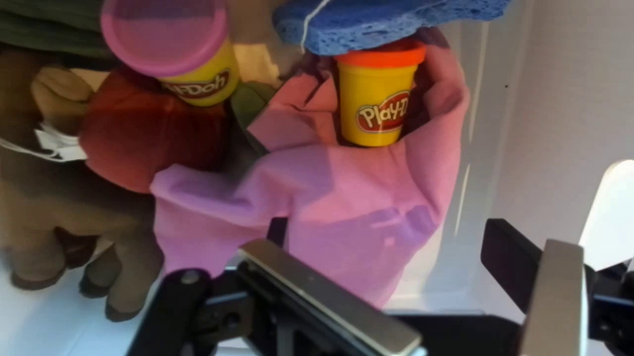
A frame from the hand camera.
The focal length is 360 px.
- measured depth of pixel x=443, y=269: 0.334 m.
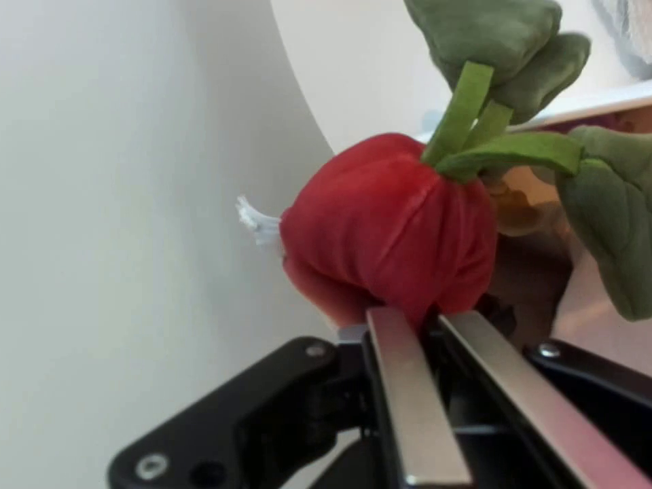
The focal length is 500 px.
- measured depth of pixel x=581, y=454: 0.080 m.
